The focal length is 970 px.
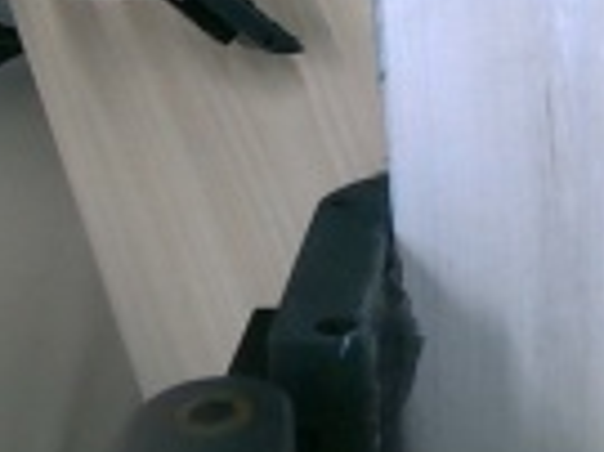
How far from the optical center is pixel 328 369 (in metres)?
0.077

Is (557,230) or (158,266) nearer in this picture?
(557,230)

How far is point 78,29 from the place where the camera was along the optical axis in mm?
343

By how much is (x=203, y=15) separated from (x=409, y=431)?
0.230m

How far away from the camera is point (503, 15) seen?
7.7cm

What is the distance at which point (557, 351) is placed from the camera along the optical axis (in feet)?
0.262

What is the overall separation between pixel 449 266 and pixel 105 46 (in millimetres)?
274

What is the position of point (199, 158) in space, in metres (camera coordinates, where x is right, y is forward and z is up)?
(-0.032, 0.324, 0.022)

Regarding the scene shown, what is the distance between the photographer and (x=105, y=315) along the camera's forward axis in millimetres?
430

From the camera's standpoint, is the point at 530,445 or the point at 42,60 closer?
the point at 530,445

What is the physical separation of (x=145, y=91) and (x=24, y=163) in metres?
0.120

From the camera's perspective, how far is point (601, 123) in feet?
0.241

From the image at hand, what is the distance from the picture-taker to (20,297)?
425 millimetres

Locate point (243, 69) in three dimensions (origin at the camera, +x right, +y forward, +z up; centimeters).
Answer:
(-1.8, 32.6, 5.2)

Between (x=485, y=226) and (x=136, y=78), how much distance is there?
0.267m

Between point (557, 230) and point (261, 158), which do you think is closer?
point (557, 230)

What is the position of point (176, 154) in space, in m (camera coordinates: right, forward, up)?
(-0.039, 0.327, 0.024)

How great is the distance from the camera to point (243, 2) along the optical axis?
0.996 feet

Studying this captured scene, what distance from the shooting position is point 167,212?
0.324 meters

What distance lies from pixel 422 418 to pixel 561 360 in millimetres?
16
